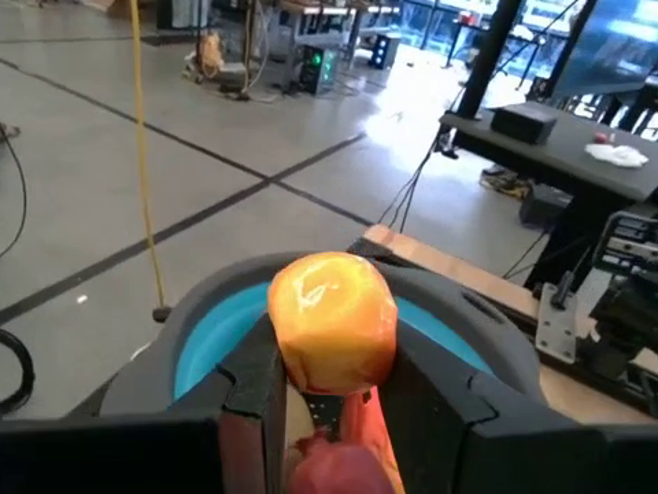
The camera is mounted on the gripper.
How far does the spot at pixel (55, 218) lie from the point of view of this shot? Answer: about 79.3 inches
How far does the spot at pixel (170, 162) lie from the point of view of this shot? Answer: about 108.8 inches
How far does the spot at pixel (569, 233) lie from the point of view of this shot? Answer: about 37.8 inches
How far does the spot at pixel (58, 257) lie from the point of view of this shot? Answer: about 71.1 inches
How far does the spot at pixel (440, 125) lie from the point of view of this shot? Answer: about 44.6 inches
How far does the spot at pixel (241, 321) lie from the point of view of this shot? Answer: about 10.2 inches
